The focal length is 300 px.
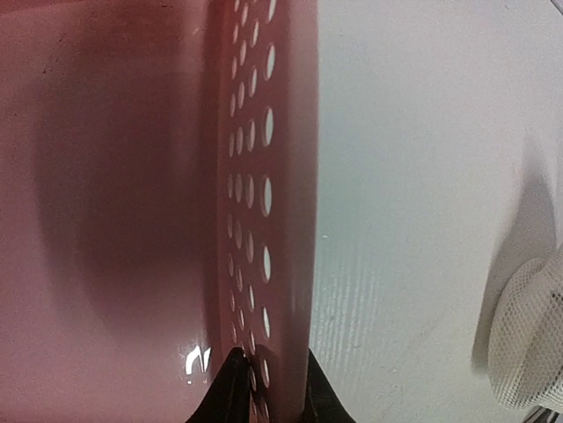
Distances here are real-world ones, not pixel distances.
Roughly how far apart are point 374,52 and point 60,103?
163 millimetres

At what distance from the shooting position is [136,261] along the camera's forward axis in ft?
0.411

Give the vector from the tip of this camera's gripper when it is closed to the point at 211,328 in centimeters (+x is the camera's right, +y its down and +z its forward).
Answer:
(-3.0, 0.7, 4.5)

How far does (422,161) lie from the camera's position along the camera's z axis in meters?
0.164

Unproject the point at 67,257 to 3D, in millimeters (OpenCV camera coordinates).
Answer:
(-96, 24, 115)

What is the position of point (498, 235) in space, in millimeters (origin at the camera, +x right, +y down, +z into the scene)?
(182, 23, 196)

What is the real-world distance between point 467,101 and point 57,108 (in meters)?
0.244

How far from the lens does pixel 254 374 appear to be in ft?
0.266

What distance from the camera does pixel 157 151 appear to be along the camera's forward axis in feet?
0.401

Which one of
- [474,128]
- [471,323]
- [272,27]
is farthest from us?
[471,323]

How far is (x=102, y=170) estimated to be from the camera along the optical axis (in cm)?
11.7

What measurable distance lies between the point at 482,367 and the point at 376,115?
266 millimetres

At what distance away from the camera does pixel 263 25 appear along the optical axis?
0.067 metres

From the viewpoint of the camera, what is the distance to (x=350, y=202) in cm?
15.2

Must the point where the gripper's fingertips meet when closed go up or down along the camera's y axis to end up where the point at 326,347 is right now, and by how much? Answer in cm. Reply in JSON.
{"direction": "down", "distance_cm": 2.9}

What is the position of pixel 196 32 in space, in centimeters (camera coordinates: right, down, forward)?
(-3.6, -8.0, 12.0)

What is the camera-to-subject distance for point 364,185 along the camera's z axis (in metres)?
0.153

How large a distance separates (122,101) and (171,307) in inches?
3.82

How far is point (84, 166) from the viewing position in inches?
4.48

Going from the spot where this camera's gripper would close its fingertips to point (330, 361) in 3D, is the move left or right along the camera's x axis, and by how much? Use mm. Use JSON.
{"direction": "right", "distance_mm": 34}

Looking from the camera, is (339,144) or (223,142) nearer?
(223,142)

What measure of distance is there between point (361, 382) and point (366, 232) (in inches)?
4.10

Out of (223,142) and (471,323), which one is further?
(471,323)

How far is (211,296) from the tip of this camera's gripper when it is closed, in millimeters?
53

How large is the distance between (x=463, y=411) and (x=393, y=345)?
18.3 centimetres

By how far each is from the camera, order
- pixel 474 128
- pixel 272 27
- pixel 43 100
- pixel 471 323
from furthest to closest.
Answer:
pixel 471 323 > pixel 474 128 > pixel 43 100 > pixel 272 27

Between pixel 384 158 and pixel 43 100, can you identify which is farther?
pixel 384 158
